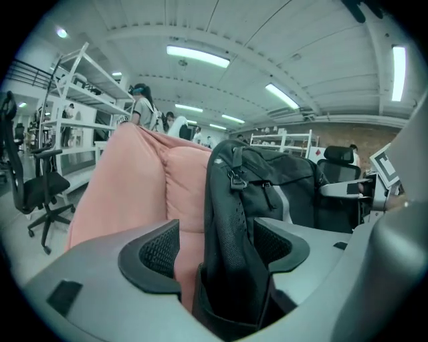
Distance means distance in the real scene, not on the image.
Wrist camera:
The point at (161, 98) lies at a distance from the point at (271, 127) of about 5.38 meters.
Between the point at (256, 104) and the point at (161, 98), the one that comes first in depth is the point at (256, 104).
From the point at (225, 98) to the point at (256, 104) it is 1.21 meters.
